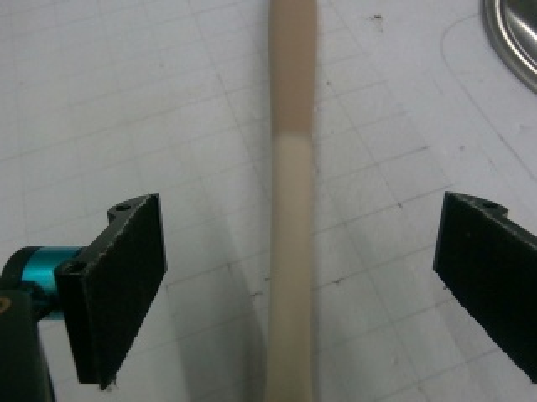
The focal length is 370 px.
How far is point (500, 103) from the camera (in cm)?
16.4
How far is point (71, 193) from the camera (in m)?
0.152
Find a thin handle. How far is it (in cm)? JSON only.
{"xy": [289, 210], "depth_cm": 14.4}
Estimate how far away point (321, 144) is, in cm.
15.7
